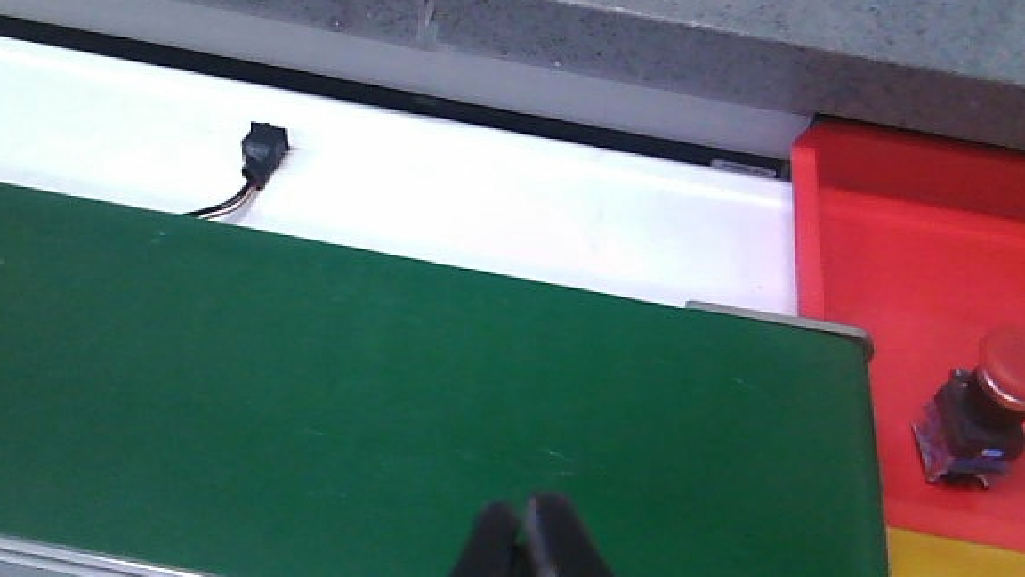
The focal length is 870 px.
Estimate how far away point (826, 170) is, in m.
0.51
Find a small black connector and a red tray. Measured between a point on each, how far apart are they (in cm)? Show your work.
Small black connector: pixel (266, 143), depth ~ 49.2 cm
Red tray: pixel (935, 241), depth ~ 50.4 cm
Gap across the image ~ 38.3 cm
Depth gap = 50.4 - 49.2 = 1.2 cm
Distance = sqrt(gap across the image**2 + depth gap**2) = sqrt(38.3**2 + 1.2**2) = 38.3 cm
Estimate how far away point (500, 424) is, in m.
0.33
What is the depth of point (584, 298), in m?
0.36
